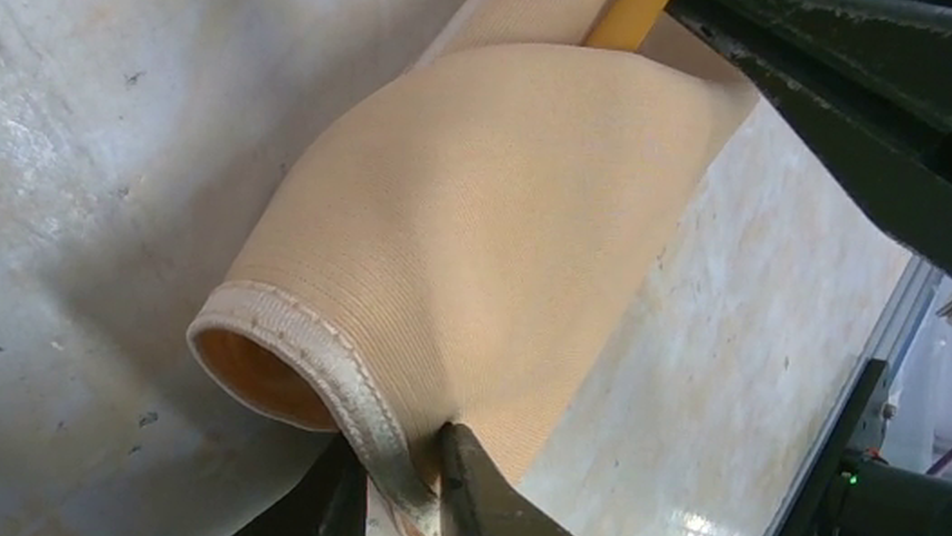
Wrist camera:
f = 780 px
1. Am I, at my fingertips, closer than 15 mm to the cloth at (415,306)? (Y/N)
N
